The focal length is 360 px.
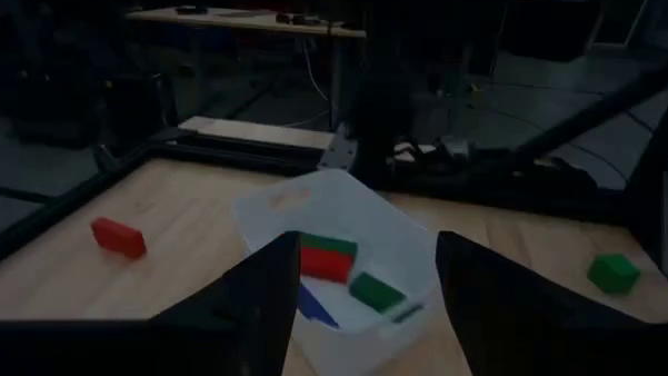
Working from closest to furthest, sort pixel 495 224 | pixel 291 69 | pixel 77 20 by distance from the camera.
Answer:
pixel 495 224
pixel 77 20
pixel 291 69

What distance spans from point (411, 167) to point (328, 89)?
110.07 inches

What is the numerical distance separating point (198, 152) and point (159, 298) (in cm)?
29.9

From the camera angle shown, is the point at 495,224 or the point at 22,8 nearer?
the point at 495,224

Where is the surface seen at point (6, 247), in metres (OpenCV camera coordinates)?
(-0.364, 0.066, 0.402)

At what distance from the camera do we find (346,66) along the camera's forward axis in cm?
300.0

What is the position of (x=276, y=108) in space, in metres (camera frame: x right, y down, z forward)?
(-0.520, -0.719, 3.264)

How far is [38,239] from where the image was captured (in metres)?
0.426

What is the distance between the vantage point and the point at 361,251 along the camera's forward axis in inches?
16.14

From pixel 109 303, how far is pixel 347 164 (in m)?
0.349

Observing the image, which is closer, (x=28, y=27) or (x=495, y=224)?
(x=495, y=224)

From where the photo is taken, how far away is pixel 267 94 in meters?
3.601

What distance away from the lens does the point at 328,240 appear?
409mm

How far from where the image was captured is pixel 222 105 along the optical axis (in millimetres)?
3310

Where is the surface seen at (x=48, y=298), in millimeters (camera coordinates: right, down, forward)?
(-279, 108, 353)

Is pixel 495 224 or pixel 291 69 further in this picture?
pixel 291 69

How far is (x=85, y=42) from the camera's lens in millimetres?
3017

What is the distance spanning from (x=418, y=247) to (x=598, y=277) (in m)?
0.223

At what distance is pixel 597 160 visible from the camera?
267.7 centimetres

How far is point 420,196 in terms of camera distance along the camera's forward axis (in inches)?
21.13

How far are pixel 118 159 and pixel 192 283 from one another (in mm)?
302

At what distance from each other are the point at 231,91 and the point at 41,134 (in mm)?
1610

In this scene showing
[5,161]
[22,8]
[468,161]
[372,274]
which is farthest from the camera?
[22,8]
